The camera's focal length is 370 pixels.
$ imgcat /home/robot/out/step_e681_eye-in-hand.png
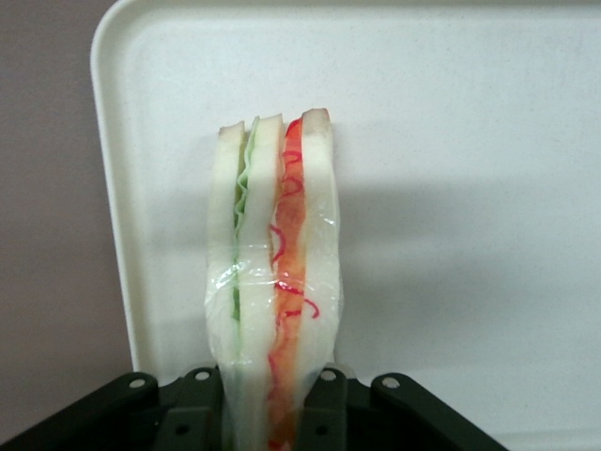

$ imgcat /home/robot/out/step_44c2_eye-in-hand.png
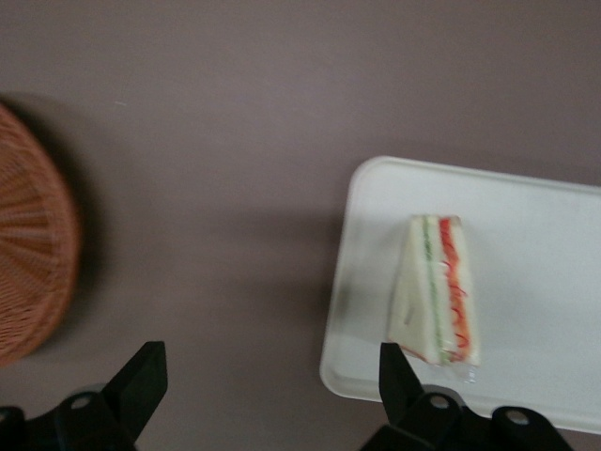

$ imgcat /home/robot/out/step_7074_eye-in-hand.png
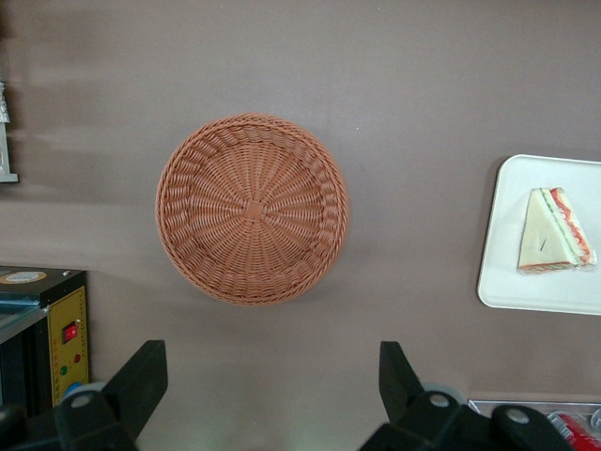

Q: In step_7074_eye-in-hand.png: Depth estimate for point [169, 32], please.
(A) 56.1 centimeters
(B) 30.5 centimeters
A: (A) 56.1 centimeters
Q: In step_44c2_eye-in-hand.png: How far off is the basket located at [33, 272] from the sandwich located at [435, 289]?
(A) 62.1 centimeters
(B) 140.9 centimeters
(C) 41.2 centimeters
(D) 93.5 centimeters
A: (C) 41.2 centimeters
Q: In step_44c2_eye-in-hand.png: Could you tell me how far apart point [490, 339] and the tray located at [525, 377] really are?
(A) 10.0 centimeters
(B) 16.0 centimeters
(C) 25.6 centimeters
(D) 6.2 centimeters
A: (D) 6.2 centimeters
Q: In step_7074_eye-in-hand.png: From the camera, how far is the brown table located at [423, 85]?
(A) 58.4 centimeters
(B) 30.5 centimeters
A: (A) 58.4 centimeters
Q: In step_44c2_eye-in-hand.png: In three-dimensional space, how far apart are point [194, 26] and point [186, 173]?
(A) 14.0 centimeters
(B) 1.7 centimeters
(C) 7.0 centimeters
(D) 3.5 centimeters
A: (A) 14.0 centimeters
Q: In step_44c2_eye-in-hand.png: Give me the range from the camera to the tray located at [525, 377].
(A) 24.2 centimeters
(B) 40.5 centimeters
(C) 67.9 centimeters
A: (B) 40.5 centimeters
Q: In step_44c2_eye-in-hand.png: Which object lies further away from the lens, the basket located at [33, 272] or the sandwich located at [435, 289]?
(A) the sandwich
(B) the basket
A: (B) the basket
